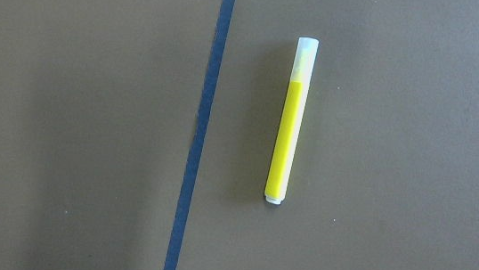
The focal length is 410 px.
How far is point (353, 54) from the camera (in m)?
0.332
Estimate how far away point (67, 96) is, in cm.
33.9
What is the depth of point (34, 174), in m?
0.340
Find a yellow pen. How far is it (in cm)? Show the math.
Pixel: (289, 125)
Edge pixels: (272, 203), (309, 37)
Apparent size = √((309 − 272)² + (203 − 37)²) = 170 px
True size ≈ 13.3 cm
Depth = focal length × true size ÷ apparent size = 410 × 13.3 ÷ 170 = 32.1 cm
